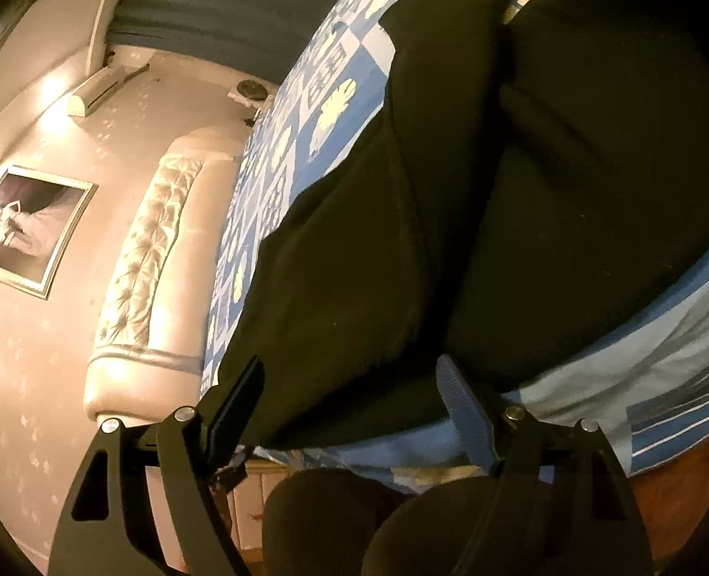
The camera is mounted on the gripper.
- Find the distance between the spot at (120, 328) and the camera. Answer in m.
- Roughly 0.871 meters
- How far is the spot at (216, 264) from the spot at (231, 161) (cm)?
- Roughly 73.5 centimeters
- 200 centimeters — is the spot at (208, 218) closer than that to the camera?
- Yes
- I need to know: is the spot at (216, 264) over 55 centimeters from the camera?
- Yes
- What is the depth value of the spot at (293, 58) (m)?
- Roughly 2.088 meters
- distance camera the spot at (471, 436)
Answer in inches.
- Roughly 2.8 inches
